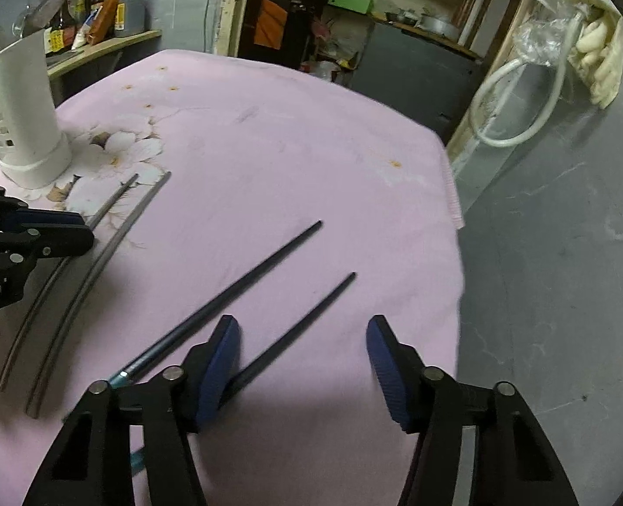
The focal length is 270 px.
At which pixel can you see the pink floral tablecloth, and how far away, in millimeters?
[290,151], 215 millimeters

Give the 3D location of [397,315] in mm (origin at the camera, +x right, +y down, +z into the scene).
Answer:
(50, 37, 149)

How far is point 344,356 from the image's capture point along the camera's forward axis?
12.8 cm

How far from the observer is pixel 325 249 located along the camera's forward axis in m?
0.165

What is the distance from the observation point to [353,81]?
0.836 m

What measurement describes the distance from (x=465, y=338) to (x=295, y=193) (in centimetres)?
53.7

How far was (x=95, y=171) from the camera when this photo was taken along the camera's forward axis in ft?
0.502

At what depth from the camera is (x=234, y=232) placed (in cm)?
15.5

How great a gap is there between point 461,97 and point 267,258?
40.92 inches

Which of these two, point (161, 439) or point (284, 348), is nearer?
point (161, 439)

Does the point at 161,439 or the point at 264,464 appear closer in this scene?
the point at 161,439

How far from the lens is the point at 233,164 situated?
7.45 inches

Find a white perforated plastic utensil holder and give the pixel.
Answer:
[22,120]

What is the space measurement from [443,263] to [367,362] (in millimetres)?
101

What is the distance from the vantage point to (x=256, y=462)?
0.088m

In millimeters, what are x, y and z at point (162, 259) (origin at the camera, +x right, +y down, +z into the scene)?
(-83, 3, 133)

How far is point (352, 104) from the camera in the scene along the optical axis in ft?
1.002

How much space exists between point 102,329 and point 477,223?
0.774m

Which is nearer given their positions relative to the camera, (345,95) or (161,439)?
(161,439)
